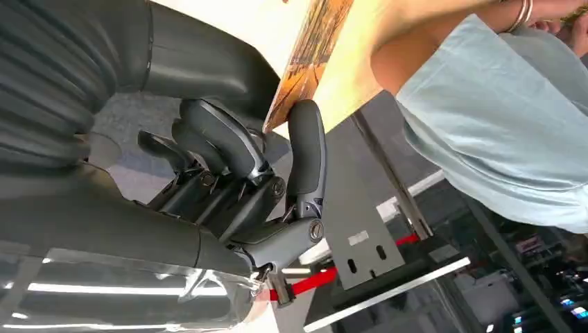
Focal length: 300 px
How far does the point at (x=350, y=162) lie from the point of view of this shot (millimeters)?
It's roughly 1106 mm from the lens.
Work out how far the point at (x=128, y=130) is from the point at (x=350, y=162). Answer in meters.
My estimate is 1.035 m.
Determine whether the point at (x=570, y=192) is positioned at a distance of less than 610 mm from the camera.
Yes
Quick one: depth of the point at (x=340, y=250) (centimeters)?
It's 94.7 cm away.
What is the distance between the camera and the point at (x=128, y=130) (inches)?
Looks like 54.9 in.
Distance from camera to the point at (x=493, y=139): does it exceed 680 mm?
No
